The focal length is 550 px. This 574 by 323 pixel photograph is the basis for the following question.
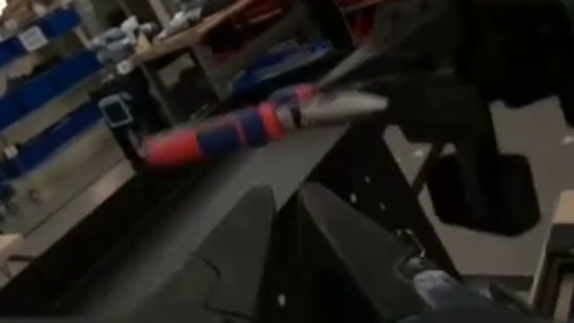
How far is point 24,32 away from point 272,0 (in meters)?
2.50

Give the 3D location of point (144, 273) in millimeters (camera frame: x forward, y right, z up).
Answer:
(405, -107, -83)

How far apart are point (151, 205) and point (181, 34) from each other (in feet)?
10.75

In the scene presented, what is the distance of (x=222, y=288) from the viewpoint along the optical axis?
2.64 inches

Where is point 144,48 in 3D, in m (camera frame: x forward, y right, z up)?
(3.709, -1.000, 0.790)

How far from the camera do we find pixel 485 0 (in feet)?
0.91

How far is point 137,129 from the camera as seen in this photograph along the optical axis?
12.648 feet

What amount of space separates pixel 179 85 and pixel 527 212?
11.968 ft

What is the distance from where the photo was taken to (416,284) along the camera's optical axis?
6.9 cm

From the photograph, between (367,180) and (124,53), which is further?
(124,53)

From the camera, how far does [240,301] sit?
64 mm

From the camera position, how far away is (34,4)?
480.8 cm

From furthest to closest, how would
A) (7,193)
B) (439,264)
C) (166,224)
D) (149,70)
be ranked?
(7,193), (149,70), (439,264), (166,224)

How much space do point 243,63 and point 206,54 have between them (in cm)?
25.8

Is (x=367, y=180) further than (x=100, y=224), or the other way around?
(x=367, y=180)

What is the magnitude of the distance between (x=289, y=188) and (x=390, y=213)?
14.8 centimetres

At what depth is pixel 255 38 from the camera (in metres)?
3.71

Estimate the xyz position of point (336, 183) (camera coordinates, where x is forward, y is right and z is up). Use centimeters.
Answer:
(47.3, 4.1, -1.8)

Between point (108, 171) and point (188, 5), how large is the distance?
155.9 centimetres

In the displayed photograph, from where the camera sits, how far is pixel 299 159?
44.5 cm

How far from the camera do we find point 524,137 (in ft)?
8.78

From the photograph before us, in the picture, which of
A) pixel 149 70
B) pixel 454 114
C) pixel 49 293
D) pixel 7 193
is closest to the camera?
pixel 454 114
